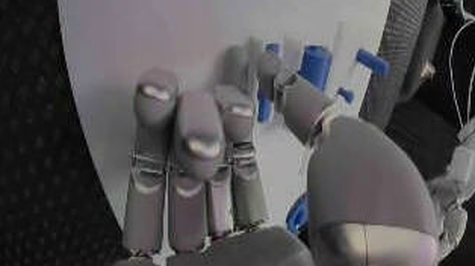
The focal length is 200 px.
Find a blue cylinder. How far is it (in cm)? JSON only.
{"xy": [318, 59], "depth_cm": 14.7}
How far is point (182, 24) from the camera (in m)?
0.101
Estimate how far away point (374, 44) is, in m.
0.282
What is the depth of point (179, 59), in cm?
10.8
